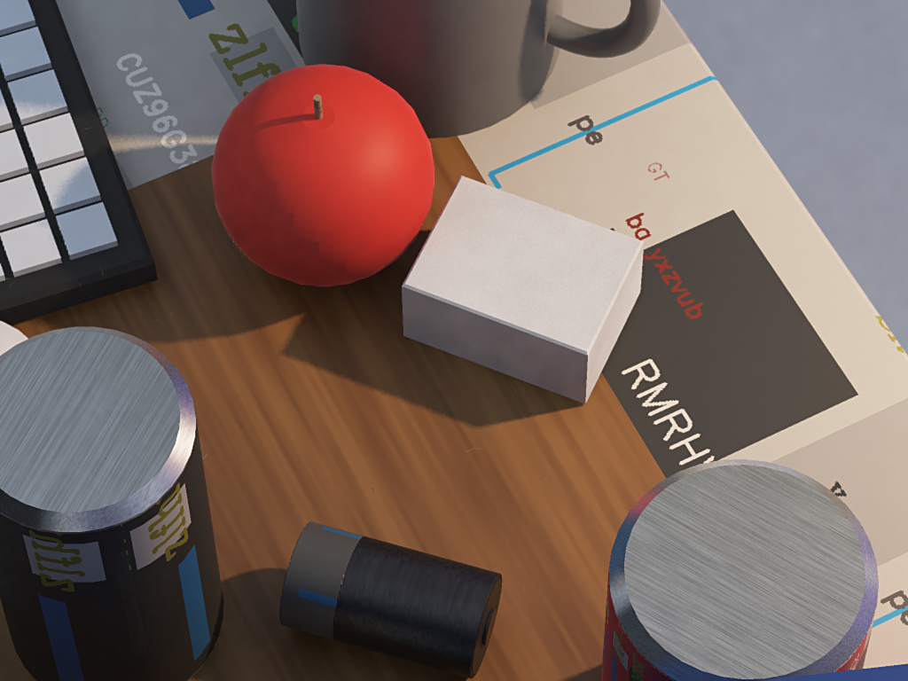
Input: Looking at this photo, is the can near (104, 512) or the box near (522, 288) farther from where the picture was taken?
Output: box
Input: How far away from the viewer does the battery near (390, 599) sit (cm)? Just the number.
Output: 98.8
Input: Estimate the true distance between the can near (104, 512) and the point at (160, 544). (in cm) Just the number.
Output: 3.0
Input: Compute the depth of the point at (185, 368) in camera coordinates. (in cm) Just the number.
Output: 106.7
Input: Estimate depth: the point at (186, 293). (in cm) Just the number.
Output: 108.2
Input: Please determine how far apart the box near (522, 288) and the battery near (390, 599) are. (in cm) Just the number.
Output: 11.7
